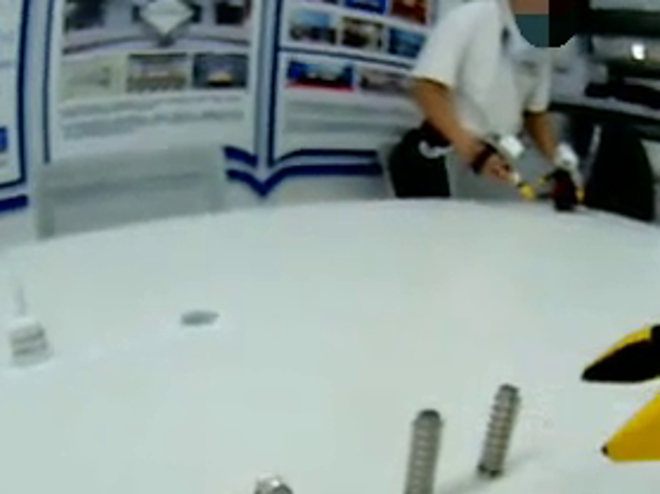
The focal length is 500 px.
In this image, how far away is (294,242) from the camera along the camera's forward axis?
83.0 cm

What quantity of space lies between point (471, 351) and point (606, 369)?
199mm

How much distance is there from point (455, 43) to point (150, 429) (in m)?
1.453

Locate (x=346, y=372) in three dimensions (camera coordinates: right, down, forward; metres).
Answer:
(0.013, 0.098, 0.386)

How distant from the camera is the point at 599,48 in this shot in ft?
11.047

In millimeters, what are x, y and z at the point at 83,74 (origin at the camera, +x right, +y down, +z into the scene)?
(-1003, -766, 1826)

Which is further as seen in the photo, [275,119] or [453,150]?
[275,119]

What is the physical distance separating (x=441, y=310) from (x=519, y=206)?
1069 millimetres

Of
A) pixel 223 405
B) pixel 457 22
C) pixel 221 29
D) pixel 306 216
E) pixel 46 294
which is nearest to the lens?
pixel 223 405

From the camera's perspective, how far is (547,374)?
0.391 meters

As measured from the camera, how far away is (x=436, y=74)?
1.448m

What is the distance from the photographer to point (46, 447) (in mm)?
273

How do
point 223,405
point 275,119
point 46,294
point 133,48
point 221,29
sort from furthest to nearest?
point 275,119
point 221,29
point 133,48
point 46,294
point 223,405

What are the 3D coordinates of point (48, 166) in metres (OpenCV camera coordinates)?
(-0.610, -0.208, 0.973)

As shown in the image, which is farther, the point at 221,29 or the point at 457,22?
the point at 221,29

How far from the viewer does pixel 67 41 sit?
68.81 inches

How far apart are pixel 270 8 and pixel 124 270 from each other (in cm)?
192.4

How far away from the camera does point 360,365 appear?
39.8 centimetres

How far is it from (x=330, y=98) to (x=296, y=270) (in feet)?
6.519

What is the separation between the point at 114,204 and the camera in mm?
1021

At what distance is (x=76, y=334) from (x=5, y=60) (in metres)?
1.810

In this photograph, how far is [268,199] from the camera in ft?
8.046

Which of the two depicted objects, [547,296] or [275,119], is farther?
[275,119]
